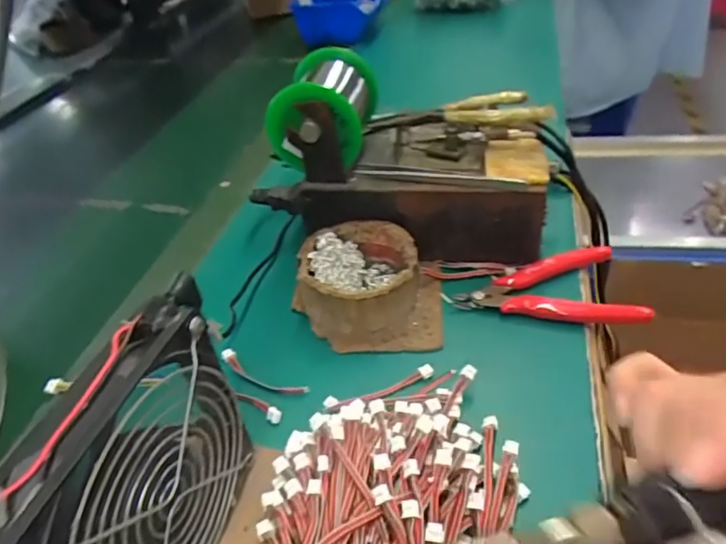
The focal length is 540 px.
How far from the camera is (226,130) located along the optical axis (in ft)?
3.599

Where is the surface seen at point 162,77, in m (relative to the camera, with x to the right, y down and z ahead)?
(-0.380, -0.369, 1.016)

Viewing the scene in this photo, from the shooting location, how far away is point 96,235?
21.02 inches

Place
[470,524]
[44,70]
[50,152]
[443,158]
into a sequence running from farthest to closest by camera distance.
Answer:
[50,152] → [44,70] → [443,158] → [470,524]

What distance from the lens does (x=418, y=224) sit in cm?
40.7

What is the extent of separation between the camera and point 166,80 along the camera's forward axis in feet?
3.357

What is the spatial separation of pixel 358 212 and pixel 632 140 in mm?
1112

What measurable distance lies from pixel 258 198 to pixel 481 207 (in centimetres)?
18.1

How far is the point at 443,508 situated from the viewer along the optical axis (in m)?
0.262

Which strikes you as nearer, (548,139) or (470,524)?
(470,524)

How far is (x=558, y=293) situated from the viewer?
397 millimetres

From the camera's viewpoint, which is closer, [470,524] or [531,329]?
[470,524]

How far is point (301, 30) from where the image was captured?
3.237ft

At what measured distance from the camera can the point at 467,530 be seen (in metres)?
0.260

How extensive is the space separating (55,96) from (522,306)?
3.564 ft

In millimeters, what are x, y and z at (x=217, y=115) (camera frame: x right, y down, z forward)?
(-287, -310, 1065)

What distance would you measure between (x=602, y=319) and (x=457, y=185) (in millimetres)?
131

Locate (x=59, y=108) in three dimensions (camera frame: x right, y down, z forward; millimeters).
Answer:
(-624, -336, 1094)

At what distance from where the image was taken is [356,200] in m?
0.404

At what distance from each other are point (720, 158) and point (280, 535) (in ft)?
4.449

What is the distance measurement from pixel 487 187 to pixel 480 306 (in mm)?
83

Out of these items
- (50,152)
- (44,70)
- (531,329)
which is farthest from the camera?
(50,152)

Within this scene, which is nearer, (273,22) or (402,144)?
(402,144)
